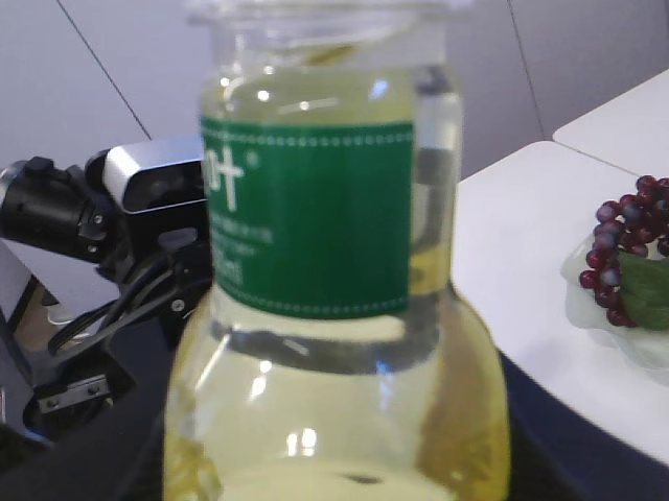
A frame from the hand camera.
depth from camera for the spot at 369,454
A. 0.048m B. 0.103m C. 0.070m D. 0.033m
C. 0.070m
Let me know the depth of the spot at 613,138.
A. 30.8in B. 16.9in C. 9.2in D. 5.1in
A. 30.8in
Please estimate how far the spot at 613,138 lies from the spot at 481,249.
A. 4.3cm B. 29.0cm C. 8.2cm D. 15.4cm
B. 29.0cm
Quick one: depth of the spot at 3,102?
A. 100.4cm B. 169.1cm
A. 100.4cm
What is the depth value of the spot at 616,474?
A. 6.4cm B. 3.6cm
A. 6.4cm
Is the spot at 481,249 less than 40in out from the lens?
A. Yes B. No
A. Yes
